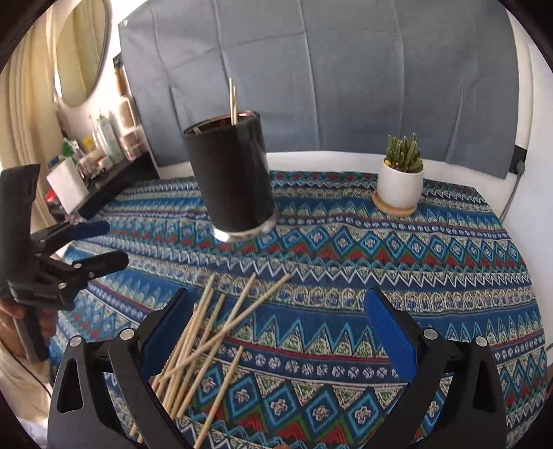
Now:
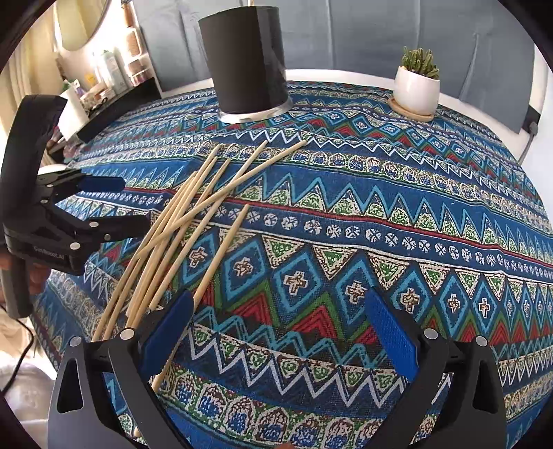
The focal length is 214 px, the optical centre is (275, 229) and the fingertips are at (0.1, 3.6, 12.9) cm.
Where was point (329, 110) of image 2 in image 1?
[314, 223]
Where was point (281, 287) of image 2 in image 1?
[269, 410]
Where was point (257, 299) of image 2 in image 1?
[253, 416]
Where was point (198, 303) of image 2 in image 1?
[213, 417]
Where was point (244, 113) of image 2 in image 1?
[234, 232]
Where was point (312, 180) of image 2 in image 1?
[293, 321]
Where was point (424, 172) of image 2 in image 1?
[397, 293]
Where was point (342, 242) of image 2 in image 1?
[313, 378]
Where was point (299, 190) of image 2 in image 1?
[282, 332]
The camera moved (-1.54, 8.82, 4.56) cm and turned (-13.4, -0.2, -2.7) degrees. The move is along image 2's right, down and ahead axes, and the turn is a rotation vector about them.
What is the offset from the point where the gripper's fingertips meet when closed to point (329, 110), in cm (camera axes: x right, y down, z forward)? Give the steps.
In image 1: (314, 223)
Lens distortion: too large to triangulate
Depth ≈ 25.9 cm
Right of the camera ≈ 7.6 cm
Down from the camera ≈ -16.8 cm
Offset = (right, down, depth) - fingertips = (7.6, -16.8, 25.9) - (0.1, 3.6, 12.9) = (7.5, -20.4, 13.0) cm
Between the fingers? no
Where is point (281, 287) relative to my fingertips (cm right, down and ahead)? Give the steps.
In image 1: (269, 410)
Lens distortion: too large to triangulate
Depth ≈ 12.6 cm
Right of the camera = (x - centre x) · depth / focal length = (281 - 275) · 12.6 / 214 = 0.4 cm
Down from the camera = (y - centre y) · depth / focal length = (287 - 229) · 12.6 / 214 = 3.4 cm
Offset = (right, down, depth) - fingertips = (0.4, 3.4, 12.6) - (0.1, 3.6, 12.9) = (0.3, -0.2, -0.3) cm
Between the fingers? yes
